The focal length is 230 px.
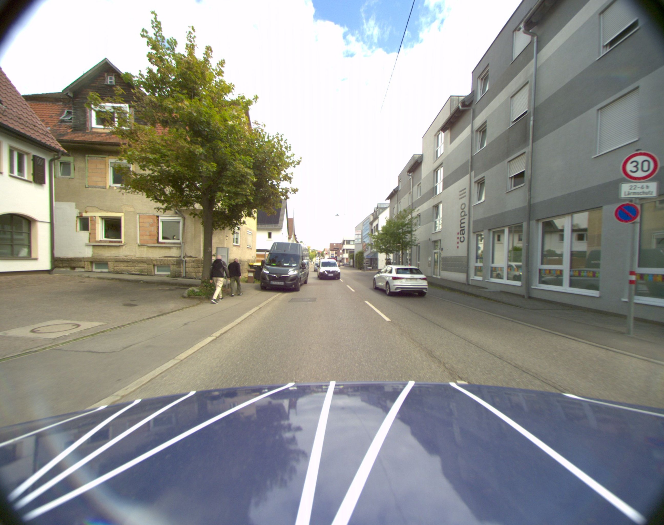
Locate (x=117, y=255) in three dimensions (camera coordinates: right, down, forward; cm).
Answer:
(-1273, -59, 1377)

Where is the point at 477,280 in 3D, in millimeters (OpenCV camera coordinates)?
(8022, 862, 12991)

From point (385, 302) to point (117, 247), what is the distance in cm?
1562

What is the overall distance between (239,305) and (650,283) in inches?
466

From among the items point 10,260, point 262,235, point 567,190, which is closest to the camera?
point 567,190

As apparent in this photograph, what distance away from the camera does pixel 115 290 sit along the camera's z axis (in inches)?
378

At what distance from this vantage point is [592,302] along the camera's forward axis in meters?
6.94

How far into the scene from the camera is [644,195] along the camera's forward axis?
4618 mm

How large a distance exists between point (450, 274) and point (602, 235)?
30.8ft

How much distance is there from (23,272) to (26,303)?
4.89 m

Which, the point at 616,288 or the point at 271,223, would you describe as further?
the point at 271,223

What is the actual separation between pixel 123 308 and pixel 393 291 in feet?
30.9

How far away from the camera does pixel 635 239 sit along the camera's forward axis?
19.9ft

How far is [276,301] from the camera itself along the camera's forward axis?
33.5 feet

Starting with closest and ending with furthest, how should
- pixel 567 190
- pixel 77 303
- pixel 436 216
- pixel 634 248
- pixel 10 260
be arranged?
1. pixel 634 248
2. pixel 77 303
3. pixel 567 190
4. pixel 10 260
5. pixel 436 216

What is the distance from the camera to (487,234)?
39.2ft

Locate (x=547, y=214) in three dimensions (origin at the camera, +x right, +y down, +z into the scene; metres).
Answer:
(7.81, -1.84, 8.52)

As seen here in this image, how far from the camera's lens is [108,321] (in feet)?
19.5

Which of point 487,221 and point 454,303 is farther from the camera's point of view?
point 487,221

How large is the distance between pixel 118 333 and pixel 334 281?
15.1m

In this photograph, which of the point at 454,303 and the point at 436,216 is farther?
the point at 436,216

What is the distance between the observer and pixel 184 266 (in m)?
14.0

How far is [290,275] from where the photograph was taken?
11991mm
